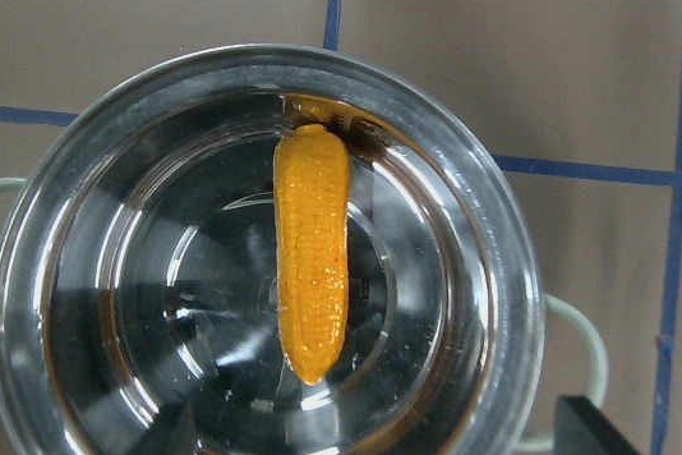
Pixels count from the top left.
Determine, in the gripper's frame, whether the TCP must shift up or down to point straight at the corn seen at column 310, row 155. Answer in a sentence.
Go up.

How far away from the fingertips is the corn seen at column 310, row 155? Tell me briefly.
6.2 inches away.

